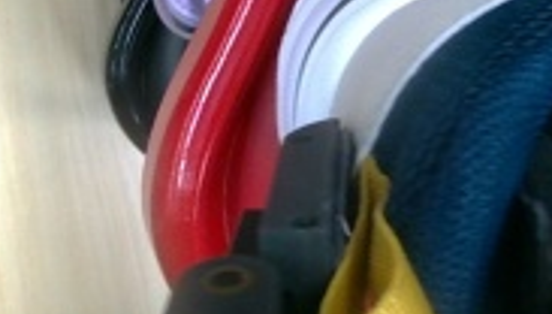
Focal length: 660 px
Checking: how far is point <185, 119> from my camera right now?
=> 0.168 meters.
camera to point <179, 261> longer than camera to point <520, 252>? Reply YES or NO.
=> YES.
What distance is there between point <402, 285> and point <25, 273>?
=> 0.463 meters.
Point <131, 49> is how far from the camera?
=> 0.360 meters.
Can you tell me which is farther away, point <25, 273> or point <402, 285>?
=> Point <25, 273>.
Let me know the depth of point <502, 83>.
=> 0.078 meters.
